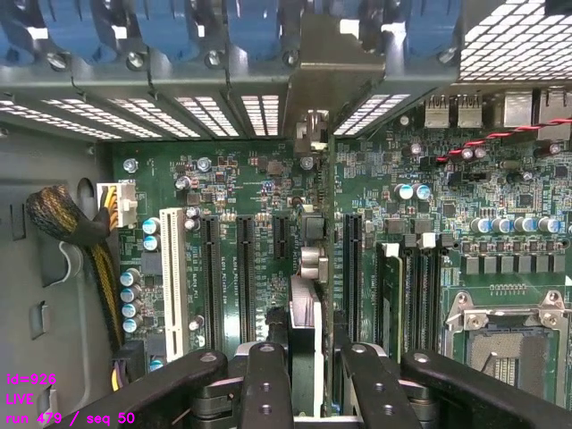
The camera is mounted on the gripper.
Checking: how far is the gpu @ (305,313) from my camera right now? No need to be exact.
13 centimeters.

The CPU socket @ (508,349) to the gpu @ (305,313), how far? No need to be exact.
16 centimeters.

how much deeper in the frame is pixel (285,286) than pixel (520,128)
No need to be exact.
5 centimeters.

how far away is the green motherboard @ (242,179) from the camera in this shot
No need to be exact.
20 centimeters.

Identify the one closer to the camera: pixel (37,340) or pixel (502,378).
Pixel (37,340).

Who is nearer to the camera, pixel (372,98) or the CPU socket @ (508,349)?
Pixel (372,98).

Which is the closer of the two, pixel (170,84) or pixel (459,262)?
Pixel (170,84).

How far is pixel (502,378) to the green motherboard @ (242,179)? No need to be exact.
20 centimeters.

